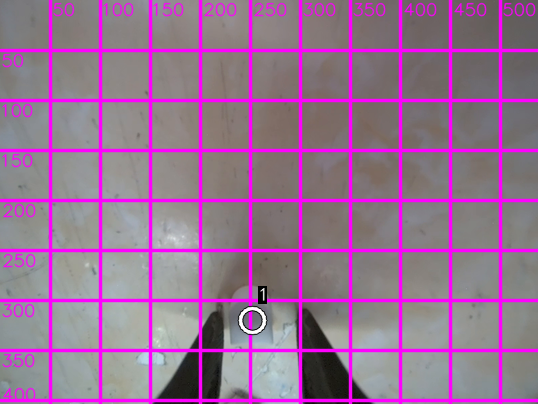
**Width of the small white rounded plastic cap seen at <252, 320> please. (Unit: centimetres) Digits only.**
1.7

